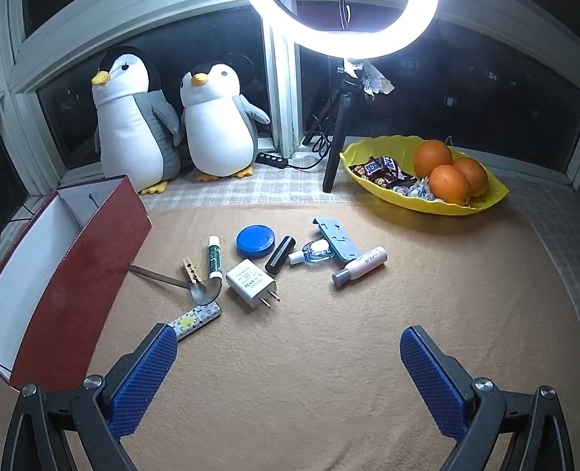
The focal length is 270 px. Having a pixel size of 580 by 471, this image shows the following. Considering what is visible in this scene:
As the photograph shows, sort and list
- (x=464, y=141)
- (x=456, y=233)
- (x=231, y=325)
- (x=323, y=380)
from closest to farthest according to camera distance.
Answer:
(x=323, y=380) < (x=231, y=325) < (x=456, y=233) < (x=464, y=141)

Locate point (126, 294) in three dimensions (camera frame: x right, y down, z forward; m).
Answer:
(-0.216, 0.076, 0.296)

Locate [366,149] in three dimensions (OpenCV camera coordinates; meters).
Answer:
(0.138, -0.157, 0.450)

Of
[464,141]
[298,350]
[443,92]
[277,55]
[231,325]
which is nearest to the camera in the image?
[298,350]

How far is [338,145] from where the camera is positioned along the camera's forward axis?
0.394 m

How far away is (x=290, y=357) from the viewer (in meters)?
0.239

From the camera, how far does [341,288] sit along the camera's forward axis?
0.964 feet

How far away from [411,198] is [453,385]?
0.297 metres

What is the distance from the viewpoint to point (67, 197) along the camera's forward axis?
337 mm

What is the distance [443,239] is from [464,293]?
92 mm

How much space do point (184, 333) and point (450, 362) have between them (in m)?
0.252

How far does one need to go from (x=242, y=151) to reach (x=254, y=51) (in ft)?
0.671

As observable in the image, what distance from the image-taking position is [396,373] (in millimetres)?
218

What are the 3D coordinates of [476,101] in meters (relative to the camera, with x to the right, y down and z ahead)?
(0.412, -0.304, 0.429)

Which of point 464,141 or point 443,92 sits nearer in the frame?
point 443,92

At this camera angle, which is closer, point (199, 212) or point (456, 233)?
point (456, 233)

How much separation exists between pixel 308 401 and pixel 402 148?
0.455 metres

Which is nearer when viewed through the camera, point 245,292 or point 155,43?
point 245,292

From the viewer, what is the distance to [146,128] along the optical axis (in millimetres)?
398

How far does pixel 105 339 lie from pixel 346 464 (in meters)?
0.298

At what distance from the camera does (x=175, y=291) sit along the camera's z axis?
0.989 ft

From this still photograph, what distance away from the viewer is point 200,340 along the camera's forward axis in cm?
25.4

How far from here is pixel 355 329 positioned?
0.257 meters
